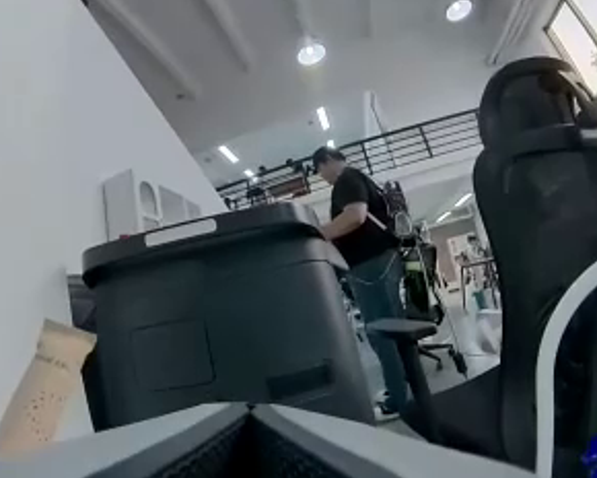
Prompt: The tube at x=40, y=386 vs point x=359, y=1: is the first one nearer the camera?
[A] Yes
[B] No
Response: A

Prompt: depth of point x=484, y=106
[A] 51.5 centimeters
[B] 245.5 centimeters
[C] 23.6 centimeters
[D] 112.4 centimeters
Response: A

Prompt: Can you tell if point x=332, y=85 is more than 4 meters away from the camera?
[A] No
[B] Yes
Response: B

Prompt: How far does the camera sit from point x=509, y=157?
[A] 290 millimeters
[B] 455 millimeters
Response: B

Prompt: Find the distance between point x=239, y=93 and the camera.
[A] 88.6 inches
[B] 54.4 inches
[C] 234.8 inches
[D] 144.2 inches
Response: C

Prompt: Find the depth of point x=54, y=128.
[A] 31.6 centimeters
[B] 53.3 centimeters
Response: B

